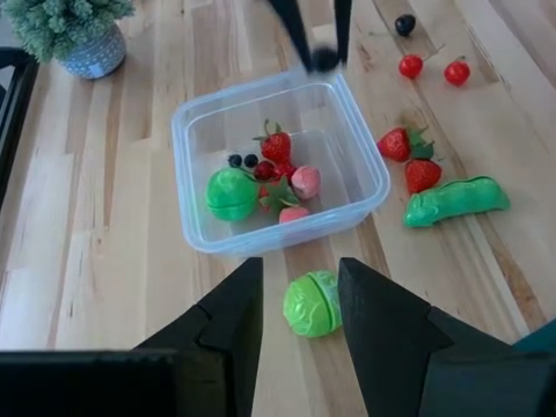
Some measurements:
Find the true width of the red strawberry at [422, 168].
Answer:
3.1 centimetres.
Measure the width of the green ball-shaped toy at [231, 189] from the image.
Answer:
4.6 centimetres.
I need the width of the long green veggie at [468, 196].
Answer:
2.8 centimetres.
